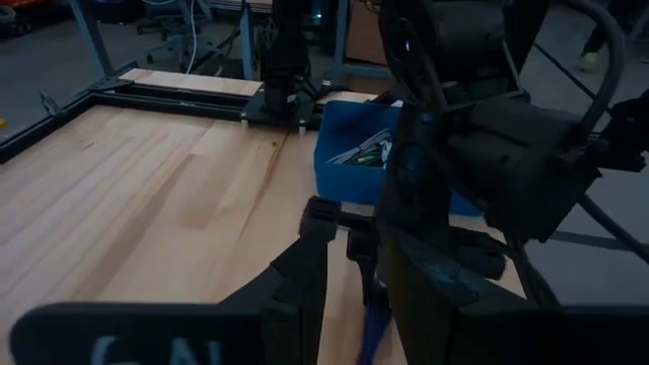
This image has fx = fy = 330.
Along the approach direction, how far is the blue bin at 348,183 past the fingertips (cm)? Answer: 31.9 centimetres
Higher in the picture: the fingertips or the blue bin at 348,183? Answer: the blue bin at 348,183
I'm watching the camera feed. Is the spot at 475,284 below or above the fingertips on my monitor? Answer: below
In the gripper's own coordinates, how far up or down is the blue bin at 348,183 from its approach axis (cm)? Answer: 9.1 centimetres down
